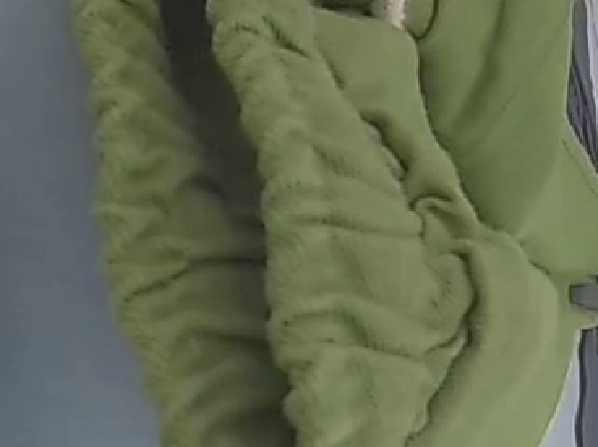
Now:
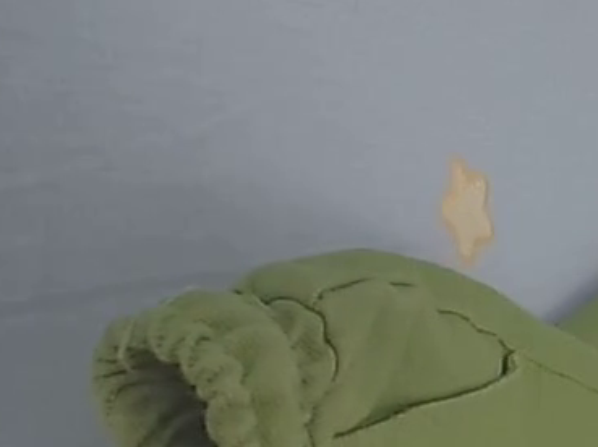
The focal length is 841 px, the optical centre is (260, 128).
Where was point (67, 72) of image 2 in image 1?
out of view
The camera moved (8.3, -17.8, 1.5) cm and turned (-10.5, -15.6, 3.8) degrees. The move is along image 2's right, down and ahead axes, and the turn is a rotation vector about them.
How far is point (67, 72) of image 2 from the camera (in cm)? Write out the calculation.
In image 1: out of view, so can't triangulate
Estimated depth ≈ 18.9 cm
